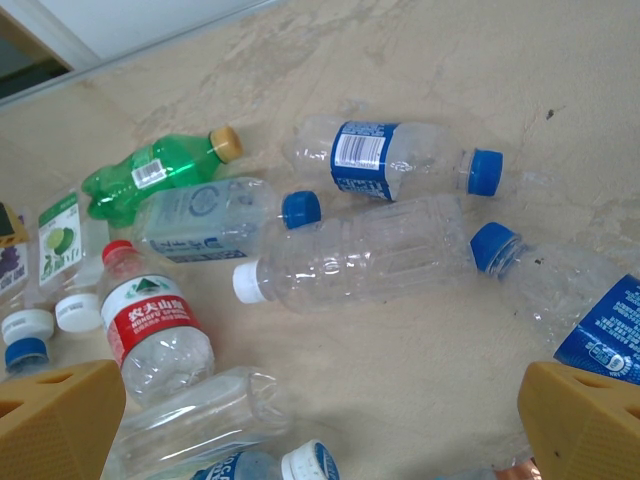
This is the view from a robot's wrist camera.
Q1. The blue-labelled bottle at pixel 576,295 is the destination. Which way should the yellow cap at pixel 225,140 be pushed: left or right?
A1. right

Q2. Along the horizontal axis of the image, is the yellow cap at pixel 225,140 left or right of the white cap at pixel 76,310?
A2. right

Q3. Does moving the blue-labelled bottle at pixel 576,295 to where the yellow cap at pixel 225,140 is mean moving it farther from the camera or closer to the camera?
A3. farther

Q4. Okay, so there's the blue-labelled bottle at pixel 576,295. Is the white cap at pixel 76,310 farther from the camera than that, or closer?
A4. farther

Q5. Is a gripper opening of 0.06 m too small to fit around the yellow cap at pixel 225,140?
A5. no

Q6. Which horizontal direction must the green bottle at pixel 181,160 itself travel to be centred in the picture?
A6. right

